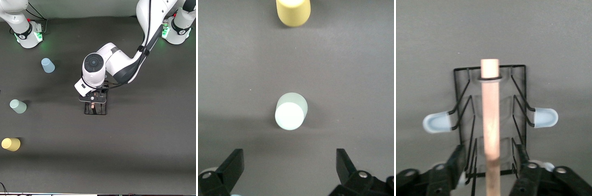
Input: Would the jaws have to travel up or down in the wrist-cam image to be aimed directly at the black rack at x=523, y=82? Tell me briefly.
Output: Up, in the image.
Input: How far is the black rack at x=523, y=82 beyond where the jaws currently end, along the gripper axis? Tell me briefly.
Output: Approx. 15.0 centimeters.
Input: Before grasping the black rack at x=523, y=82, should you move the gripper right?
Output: yes
